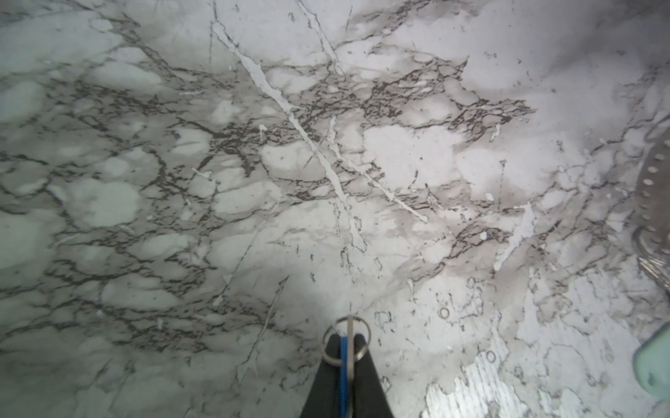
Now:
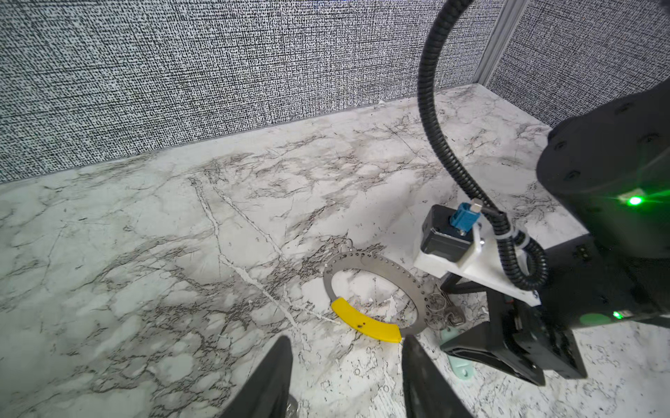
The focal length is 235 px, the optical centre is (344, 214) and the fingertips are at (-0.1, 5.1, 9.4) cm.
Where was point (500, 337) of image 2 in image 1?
out of view
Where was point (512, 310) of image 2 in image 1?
out of view
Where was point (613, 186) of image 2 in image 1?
out of view
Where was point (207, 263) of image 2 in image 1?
[188, 29]
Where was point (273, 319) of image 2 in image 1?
[301, 174]
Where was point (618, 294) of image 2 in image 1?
out of view
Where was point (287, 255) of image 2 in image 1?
[345, 66]
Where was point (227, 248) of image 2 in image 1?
[230, 13]
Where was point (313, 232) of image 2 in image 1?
[402, 39]
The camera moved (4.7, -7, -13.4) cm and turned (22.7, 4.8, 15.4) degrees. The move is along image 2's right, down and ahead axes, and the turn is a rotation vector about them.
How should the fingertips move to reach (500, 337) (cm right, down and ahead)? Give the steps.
Same point in image 1: out of view, so can't triangulate
Depth by eye ≈ 17.7 cm
Right of the camera ≈ 11.8 cm
Down from the camera ≈ 8.7 cm
From the fingertips = (right, down, depth) - fingertips = (11.8, 8.7, 17.7) - (-0.1, 5.1, 9.4) = (11.9, 3.6, 8.3) cm
Is that point where the fingertips would close? no
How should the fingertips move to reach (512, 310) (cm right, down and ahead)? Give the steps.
Same point in image 1: out of view, so can't triangulate
Depth by eye ≈ 18.2 cm
Right of the camera ≈ 13.0 cm
Down from the camera ≈ 6.9 cm
From the fingertips = (right, down, depth) - fingertips = (13.0, 6.9, 18.2) - (-0.1, 5.1, 9.4) = (13.1, 1.8, 8.8) cm
Is that point where the fingertips would close? no
